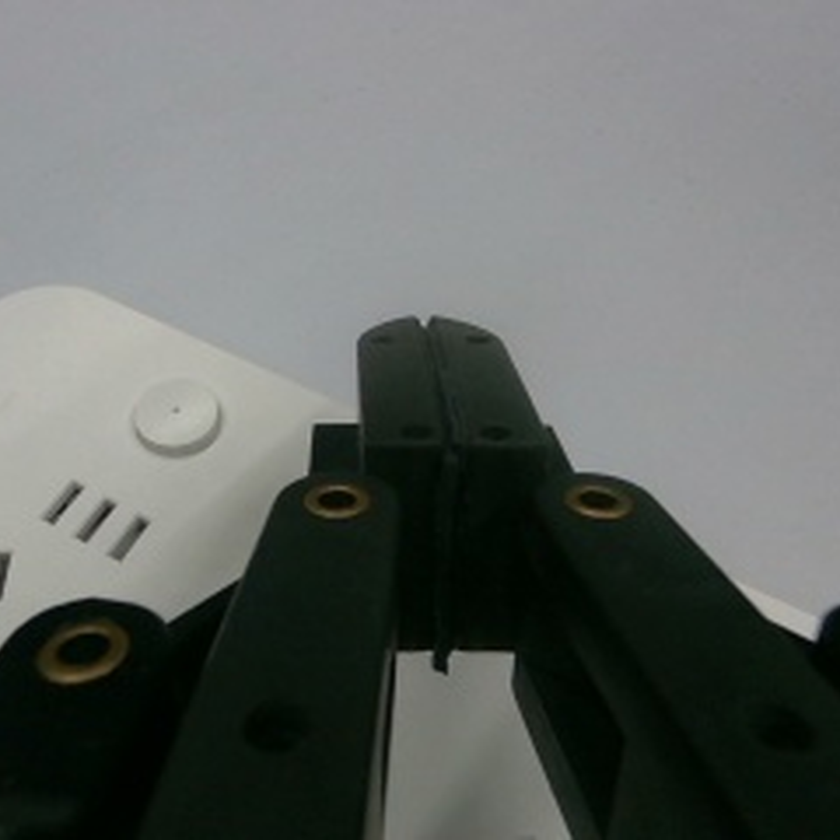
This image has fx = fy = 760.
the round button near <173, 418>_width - 0.6 inches
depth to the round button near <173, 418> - 5.0 inches
